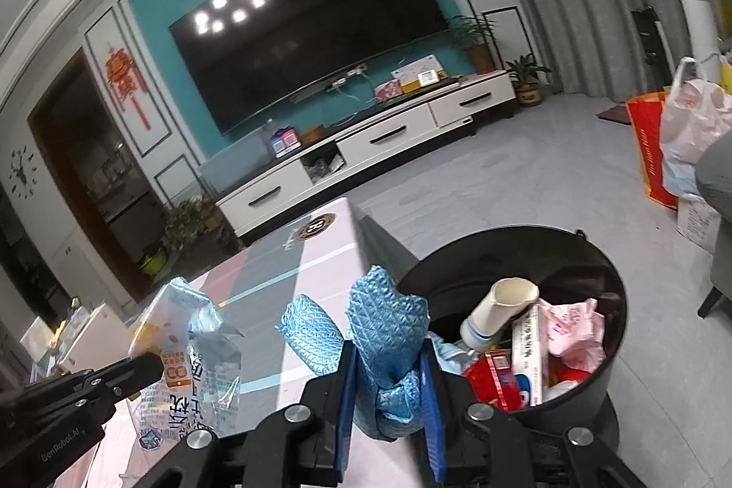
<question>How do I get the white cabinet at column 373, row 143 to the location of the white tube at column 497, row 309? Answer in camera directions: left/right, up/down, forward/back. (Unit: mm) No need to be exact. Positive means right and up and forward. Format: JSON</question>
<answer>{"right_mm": 211, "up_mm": -781, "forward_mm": -1578}</answer>
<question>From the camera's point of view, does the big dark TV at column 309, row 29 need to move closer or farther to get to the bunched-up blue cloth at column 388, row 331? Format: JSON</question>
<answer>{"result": "closer"}</answer>
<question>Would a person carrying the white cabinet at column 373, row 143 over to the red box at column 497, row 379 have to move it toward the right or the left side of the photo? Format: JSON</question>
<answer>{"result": "right"}</answer>
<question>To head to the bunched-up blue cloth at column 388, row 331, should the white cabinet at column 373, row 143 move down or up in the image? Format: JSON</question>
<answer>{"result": "down"}</answer>
